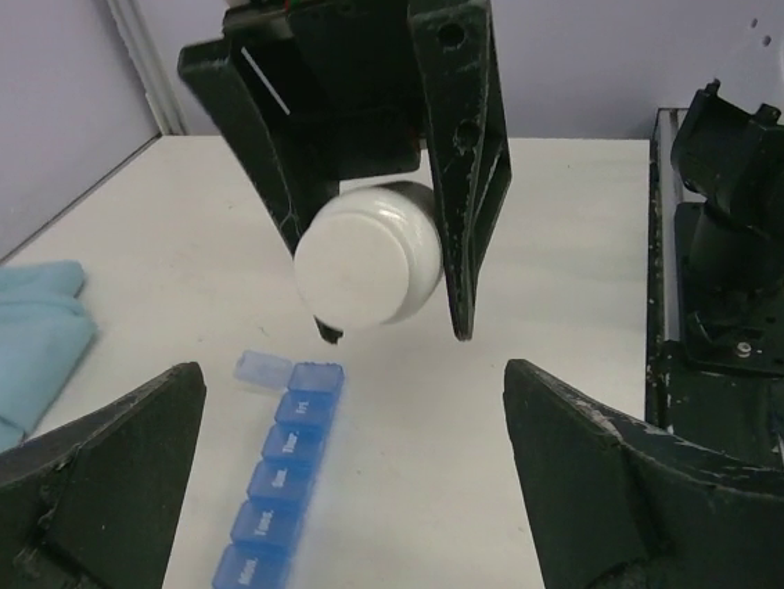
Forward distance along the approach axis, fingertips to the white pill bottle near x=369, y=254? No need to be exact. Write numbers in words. thirty-eight millimetres
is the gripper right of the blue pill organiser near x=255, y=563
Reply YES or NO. YES
